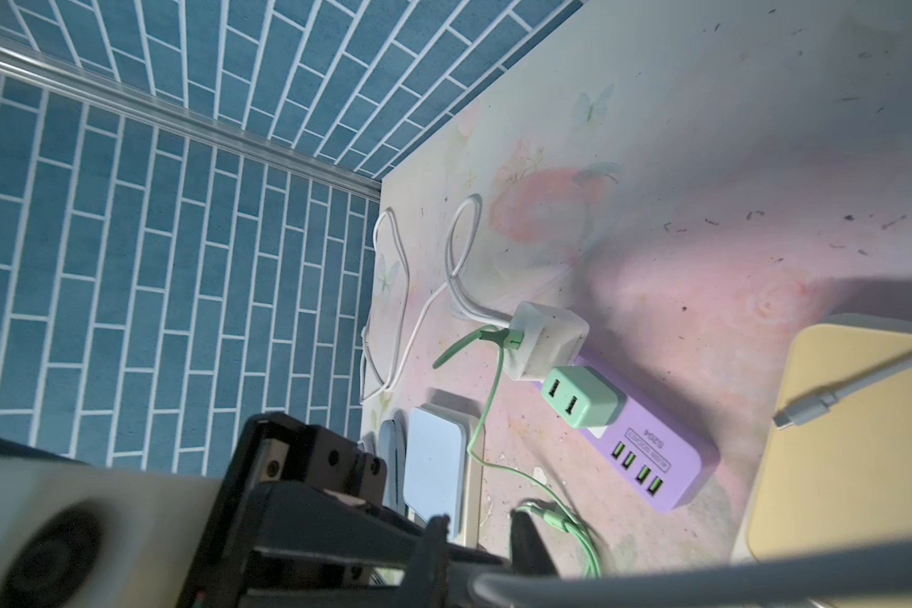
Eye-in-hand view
The purple USB hub would linger in the frame longest under a pan in which direction, right or left? Format: JSON

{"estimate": "right"}

A puck slides from the purple USB hub horizontally toward the left border of the image. Will it go over the image's central vertical line? Format: JSON

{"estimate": "yes"}

Assuming the plug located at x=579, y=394 and the square white charger block located at x=443, y=476 were identical in real size, which would cover fewer pixels, the plug or the square white charger block located at x=443, y=476? Format: JSON

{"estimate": "the square white charger block"}

